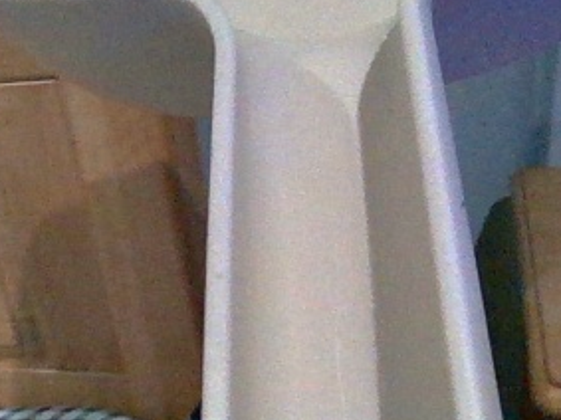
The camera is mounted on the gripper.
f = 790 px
- more distant: the spot at pixel (413, 274) or the spot at pixel (542, 401): spot at pixel (542, 401)
- depth order the spot at pixel (264, 2) vs the spot at pixel (149, 407) - farther: spot at pixel (149, 407)
- depth at the spot at pixel (153, 268) (centimeters): 57.1
- distance the spot at pixel (542, 401) to the spot at pixel (234, 46) (centimeters): 47.7
